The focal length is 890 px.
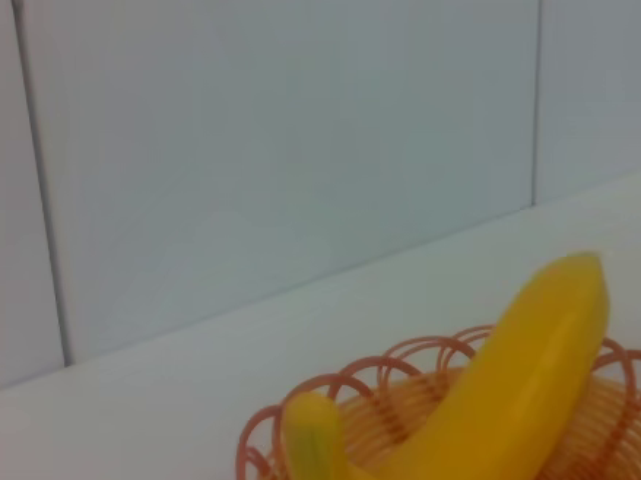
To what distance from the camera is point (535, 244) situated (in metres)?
0.616

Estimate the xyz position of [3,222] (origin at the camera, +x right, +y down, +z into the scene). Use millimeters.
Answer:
(-148, -8, 409)

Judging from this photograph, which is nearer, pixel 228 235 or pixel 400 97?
pixel 228 235

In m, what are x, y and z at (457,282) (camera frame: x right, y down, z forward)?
(0.084, 0.026, 0.553)

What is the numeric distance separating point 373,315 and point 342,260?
0.228 feet

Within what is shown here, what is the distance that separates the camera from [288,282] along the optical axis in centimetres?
54.3

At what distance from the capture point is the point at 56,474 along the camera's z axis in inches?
14.44

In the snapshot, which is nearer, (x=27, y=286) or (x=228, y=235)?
(x=27, y=286)

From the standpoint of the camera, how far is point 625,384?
1.170ft

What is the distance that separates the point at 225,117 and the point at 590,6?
0.341 meters

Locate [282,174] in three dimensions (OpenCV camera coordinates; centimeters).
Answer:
(-2.2, -3.8, 51.6)

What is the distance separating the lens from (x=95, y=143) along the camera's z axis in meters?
0.431

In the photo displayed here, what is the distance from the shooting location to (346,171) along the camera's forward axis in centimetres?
55.1

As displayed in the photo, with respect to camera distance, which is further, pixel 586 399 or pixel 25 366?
pixel 25 366

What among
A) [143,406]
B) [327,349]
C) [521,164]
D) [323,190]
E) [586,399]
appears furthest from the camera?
[521,164]

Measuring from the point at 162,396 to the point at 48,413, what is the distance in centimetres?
5.3

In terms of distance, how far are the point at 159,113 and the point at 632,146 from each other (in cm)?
47.2

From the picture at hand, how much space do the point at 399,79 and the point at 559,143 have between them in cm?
19.3

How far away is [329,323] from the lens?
1.642ft

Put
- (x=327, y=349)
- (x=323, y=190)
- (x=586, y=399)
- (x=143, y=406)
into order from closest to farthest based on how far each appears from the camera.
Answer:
(x=586, y=399), (x=143, y=406), (x=327, y=349), (x=323, y=190)

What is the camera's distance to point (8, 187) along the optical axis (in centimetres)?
40.7

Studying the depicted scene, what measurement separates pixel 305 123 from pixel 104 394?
194mm

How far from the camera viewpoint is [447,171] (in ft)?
2.024
